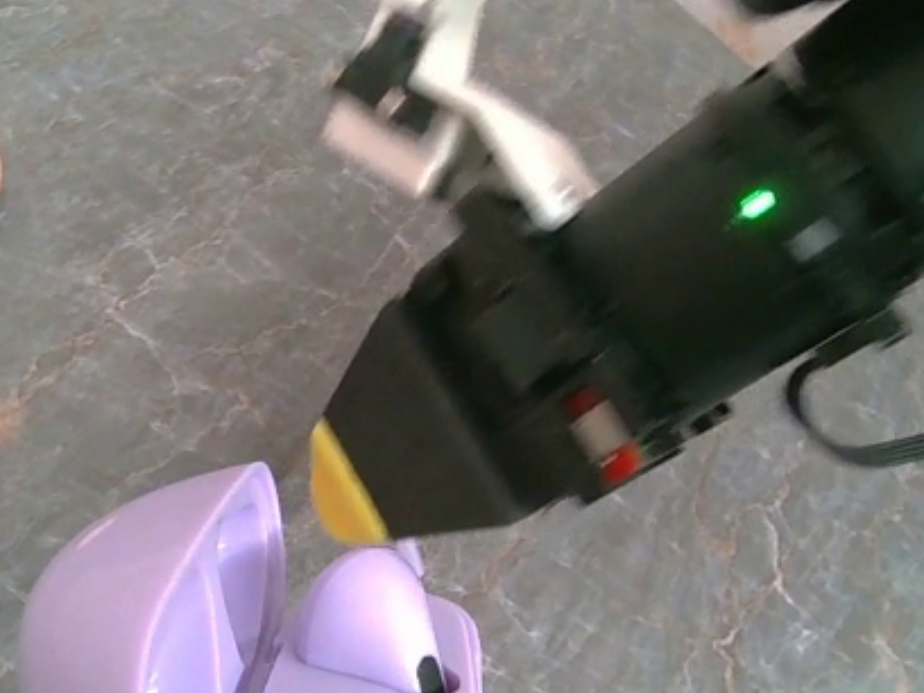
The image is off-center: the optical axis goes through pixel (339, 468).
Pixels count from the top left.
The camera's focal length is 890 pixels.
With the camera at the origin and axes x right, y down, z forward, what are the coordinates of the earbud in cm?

(0.2, 1.4, 8.0)

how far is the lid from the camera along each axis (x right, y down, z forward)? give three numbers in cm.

(-1.3, 1.2, 6.1)

